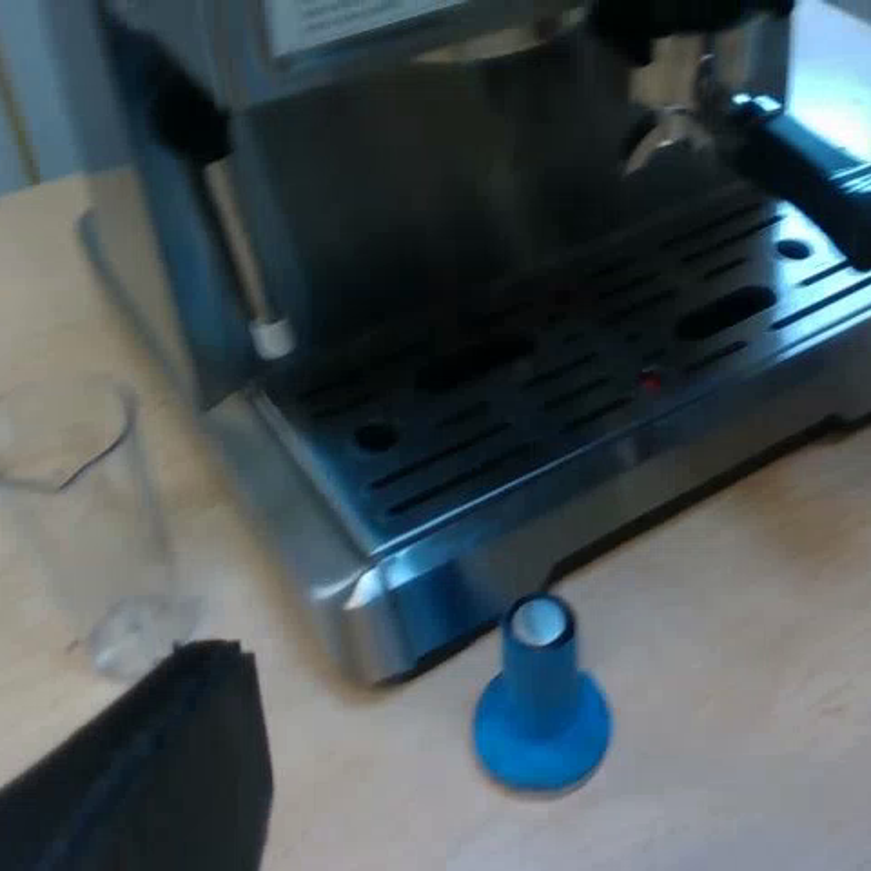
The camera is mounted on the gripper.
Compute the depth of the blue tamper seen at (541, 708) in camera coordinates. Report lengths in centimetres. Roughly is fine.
approx. 37 cm
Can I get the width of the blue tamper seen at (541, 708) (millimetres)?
approx. 44 mm
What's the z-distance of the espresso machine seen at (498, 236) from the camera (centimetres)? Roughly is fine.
approx. 49 cm
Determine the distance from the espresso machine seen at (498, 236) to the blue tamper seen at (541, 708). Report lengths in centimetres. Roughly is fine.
approx. 22 cm
